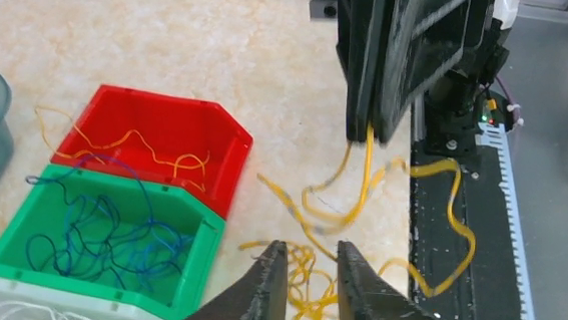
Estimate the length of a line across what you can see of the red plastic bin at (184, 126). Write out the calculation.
True size ≈ 18.3 cm
Opposite edges: (81, 115), (243, 168)
Size in pixels = √((243 − 81)² + (168 − 115)²) = 170 px
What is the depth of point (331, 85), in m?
0.64
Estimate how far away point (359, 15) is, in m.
0.13
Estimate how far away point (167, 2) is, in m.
0.72
